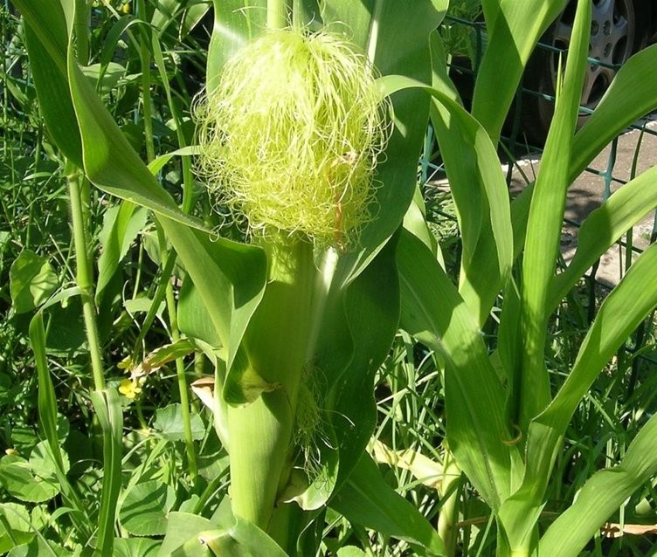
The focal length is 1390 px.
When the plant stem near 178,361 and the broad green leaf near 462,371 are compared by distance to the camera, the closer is the broad green leaf.
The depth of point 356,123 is 72.5cm.
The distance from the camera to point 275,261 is 78.3cm.
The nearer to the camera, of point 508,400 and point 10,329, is point 508,400.
